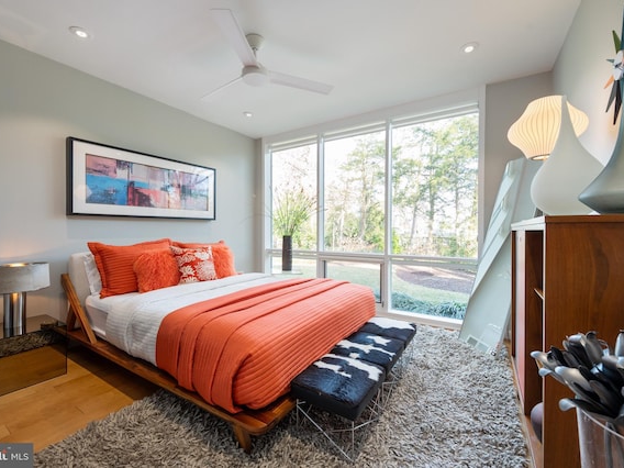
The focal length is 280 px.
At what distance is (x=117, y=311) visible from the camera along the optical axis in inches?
79.6

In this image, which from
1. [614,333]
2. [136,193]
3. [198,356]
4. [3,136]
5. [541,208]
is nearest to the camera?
[614,333]

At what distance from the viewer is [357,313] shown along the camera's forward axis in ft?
7.21

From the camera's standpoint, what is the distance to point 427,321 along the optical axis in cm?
325

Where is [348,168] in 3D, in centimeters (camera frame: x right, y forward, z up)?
(51, 386, 91)

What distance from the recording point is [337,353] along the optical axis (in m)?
1.74

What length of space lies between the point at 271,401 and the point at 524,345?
1.29m

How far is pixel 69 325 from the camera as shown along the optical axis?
237 centimetres

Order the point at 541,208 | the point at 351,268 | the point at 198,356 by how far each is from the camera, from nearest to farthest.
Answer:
the point at 541,208, the point at 198,356, the point at 351,268

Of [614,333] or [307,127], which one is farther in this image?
[307,127]

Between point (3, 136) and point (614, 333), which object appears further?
point (3, 136)

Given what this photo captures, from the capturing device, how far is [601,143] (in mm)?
1631

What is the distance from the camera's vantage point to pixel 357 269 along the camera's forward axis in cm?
383

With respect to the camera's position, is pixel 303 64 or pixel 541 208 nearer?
pixel 541 208

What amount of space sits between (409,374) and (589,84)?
2251mm

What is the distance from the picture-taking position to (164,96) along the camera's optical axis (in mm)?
3121

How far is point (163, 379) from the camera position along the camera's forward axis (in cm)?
167

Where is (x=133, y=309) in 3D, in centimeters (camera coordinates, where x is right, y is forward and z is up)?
(-125, 194, -53)

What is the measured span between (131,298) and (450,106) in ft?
11.9

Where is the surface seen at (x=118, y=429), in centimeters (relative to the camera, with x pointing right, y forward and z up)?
(-105, 149, -106)

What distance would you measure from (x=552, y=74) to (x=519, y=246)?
2117 millimetres

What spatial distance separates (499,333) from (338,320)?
1.50m

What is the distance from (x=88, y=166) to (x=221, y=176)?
1624 mm
